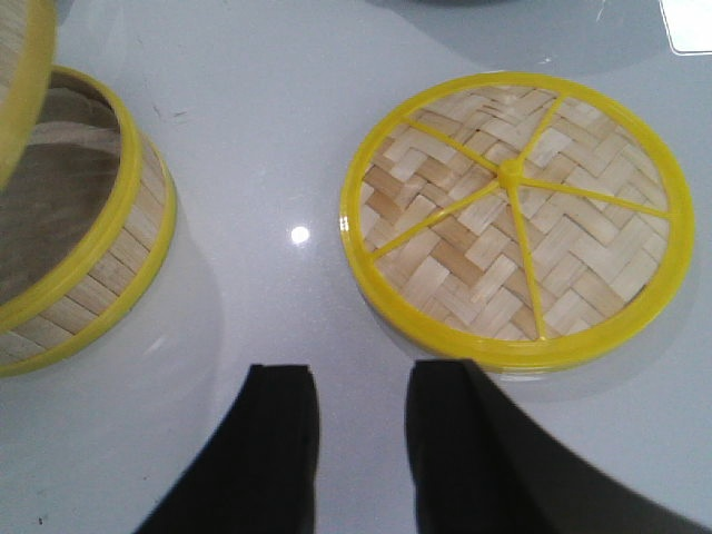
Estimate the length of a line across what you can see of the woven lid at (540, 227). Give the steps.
Actual size ≈ 21.6 cm
Endpoints: (348, 174), (685, 267)
Apparent size = √((685 - 348)² + (267 - 174)²) = 350 px
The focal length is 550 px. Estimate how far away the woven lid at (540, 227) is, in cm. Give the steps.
Distance from the camera = focal length × actual size / apparent size = 550 × 21.6 / 350 = 33.9 cm
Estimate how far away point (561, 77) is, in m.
0.426
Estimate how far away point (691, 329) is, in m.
0.326
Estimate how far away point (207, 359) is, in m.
0.356
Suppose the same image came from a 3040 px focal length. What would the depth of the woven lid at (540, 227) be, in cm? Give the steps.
Distance from the camera = focal length × actual size / apparent size = 3040 × 21.6 / 350 = 187.6 cm
